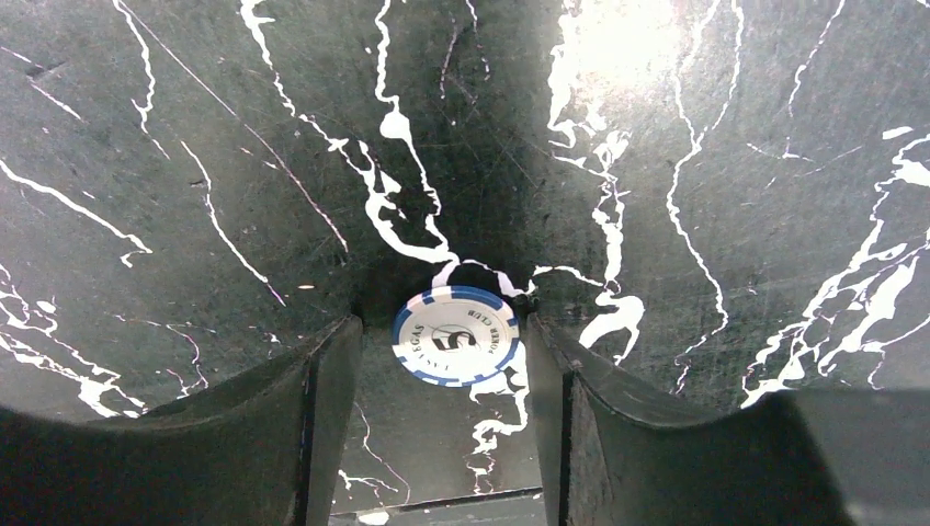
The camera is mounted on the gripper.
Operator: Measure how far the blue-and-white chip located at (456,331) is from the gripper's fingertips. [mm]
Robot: Approx. 6 millimeters
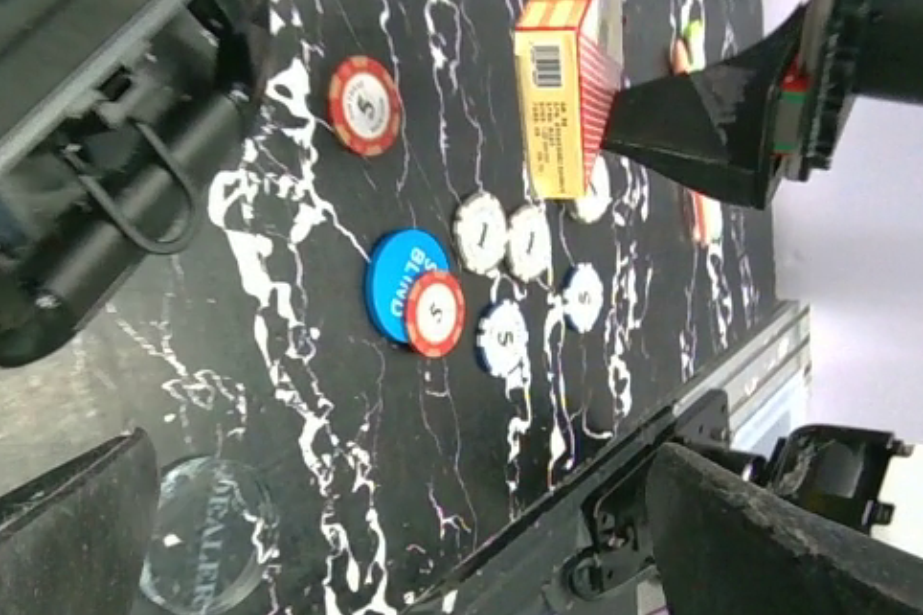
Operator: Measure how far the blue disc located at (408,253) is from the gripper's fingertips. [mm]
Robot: Approx. 226 millimeters
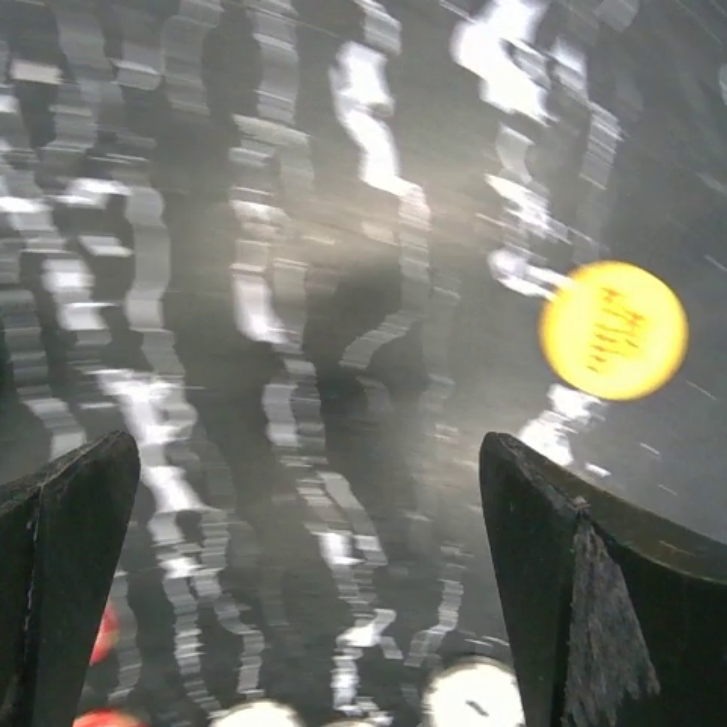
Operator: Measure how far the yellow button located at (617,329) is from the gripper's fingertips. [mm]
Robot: Approx. 154 millimeters
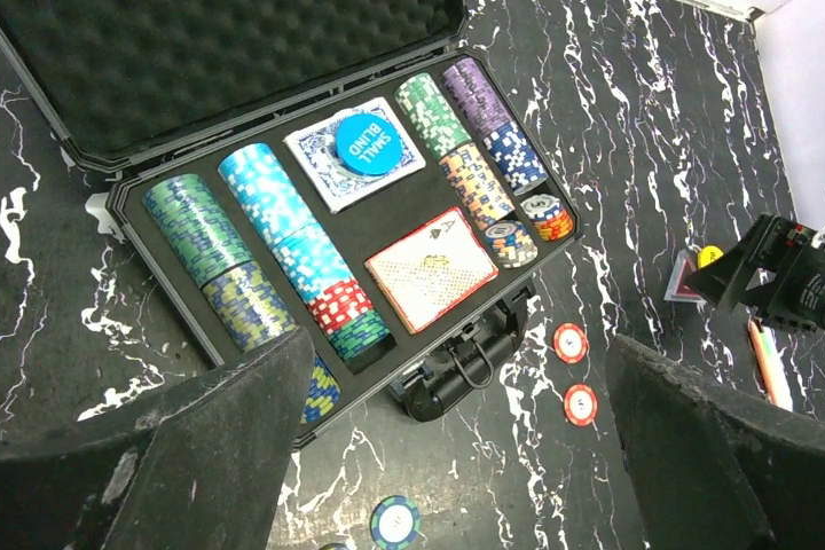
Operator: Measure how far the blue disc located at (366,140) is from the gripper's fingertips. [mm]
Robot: Approx. 259 millimeters
